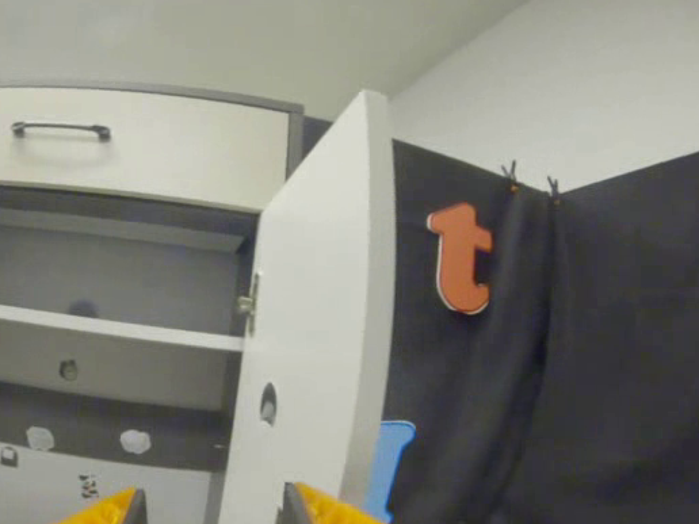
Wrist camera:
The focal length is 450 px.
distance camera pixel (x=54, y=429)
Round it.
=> Roughly 0.52 metres.
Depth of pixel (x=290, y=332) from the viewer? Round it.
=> About 0.28 metres.
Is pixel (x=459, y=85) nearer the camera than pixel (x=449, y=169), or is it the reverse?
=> The nearer one is pixel (x=449, y=169).
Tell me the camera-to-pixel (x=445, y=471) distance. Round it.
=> About 0.81 metres.
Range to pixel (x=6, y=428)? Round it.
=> About 0.49 metres.
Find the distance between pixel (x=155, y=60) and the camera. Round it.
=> The camera is 2.05 metres from pixel (x=155, y=60).
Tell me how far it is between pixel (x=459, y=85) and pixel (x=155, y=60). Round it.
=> Around 1.64 metres.
